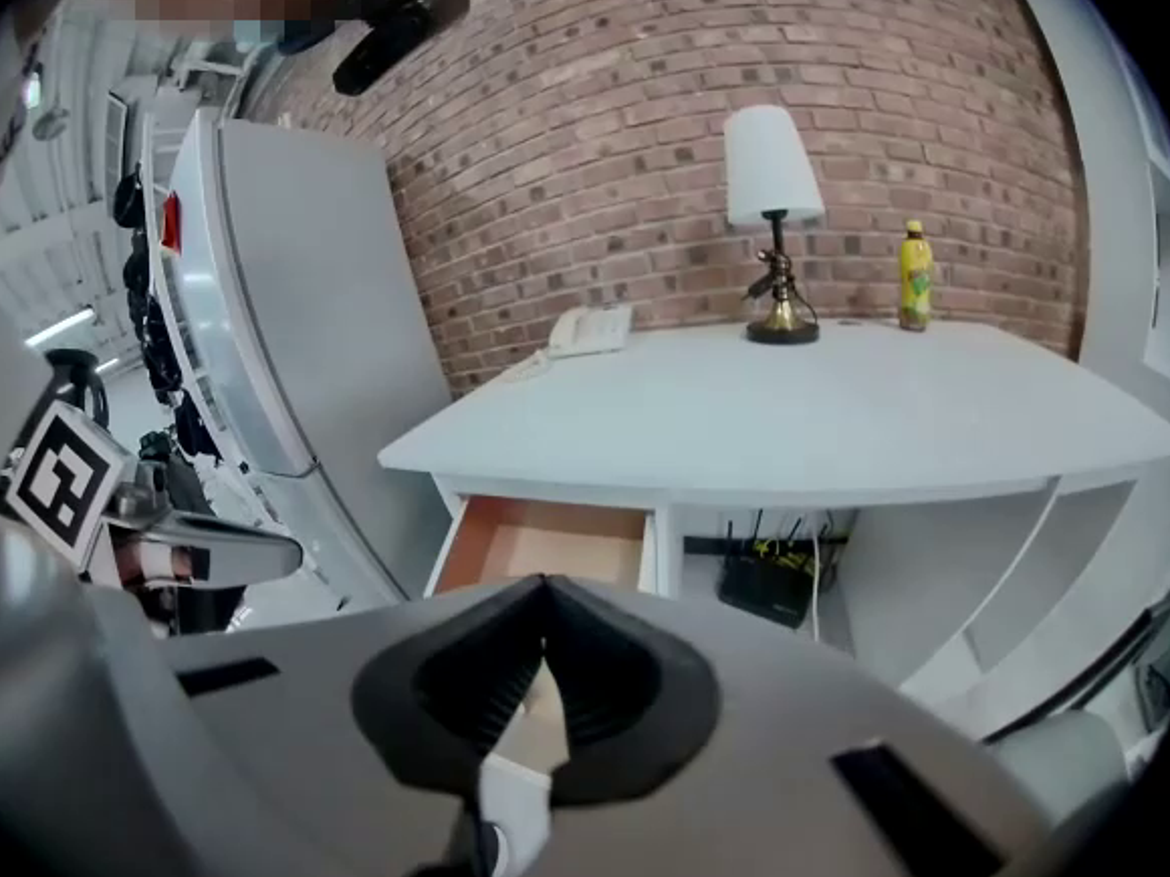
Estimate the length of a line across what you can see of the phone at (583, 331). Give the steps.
Physical size ≈ 18.4 cm
Edges: (549, 336), (632, 324)
Size in pixels = sqrt((632 - 549)^2 + (336 - 324)^2) = 84 px
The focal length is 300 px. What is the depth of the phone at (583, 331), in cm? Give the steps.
Distance = focal length * physical size / size in pixels = 300 * 18.4 / 84 = 65.7 cm
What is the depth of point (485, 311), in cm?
87.8
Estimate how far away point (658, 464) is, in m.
0.228
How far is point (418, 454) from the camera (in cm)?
35.1
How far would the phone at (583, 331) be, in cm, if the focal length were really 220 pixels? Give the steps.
Distance = focal length * physical size / size in pixels = 220 * 18.4 / 84 = 48.2 cm
